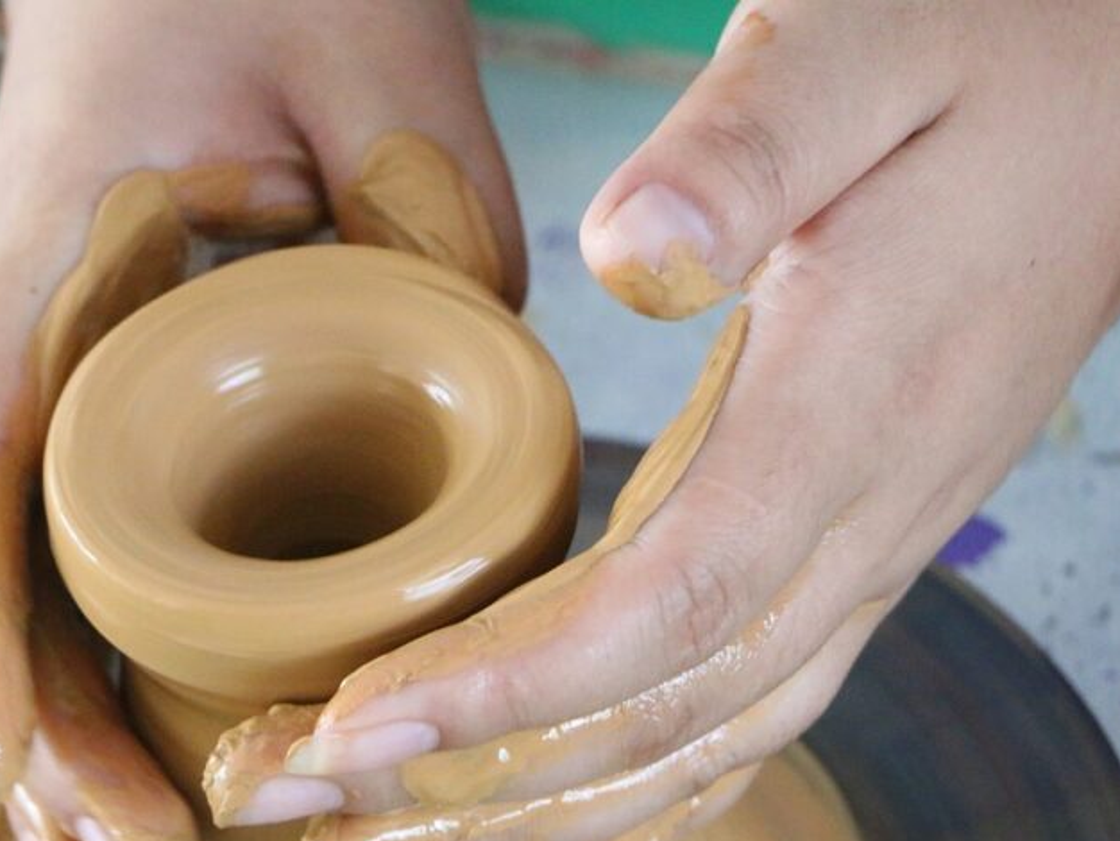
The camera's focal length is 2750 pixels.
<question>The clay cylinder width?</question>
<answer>8.3 cm.</answer>
